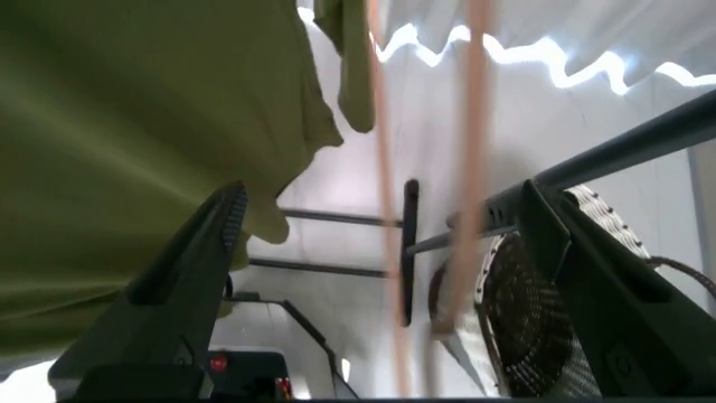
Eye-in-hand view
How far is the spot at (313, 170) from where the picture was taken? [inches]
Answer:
Maybe 41.4 inches.
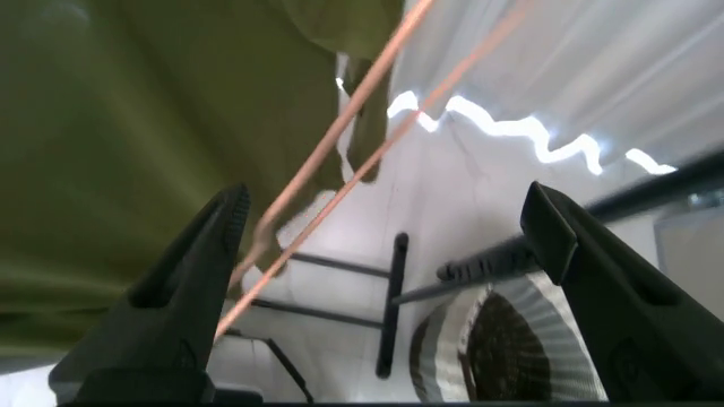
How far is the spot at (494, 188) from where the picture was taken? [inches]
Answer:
Maybe 49.0 inches.
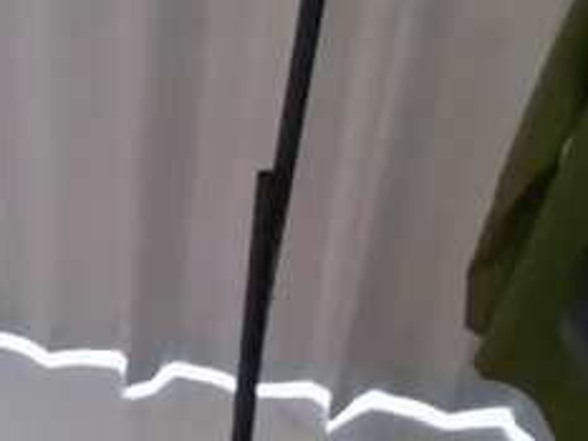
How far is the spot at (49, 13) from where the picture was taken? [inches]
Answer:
Maybe 54.9 inches.
